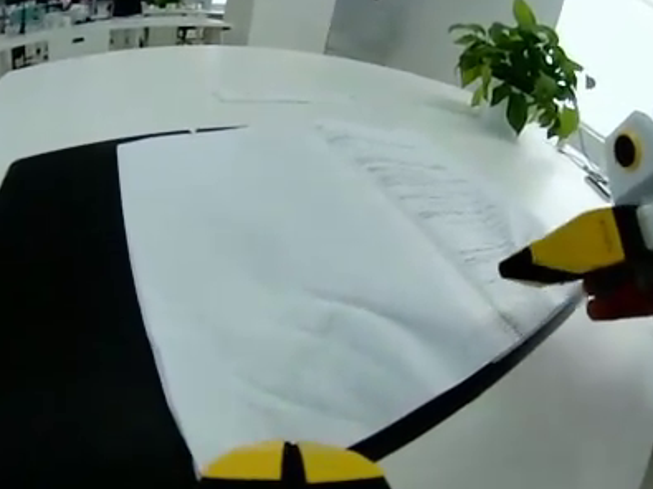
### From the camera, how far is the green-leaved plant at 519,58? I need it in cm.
68.3 centimeters

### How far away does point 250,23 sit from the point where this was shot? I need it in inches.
91.1 inches

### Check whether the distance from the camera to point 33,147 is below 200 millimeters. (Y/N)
N

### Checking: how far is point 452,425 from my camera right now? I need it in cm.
14.1 centimeters

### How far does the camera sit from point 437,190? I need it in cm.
31.1 centimeters

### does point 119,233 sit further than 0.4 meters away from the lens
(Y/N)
N

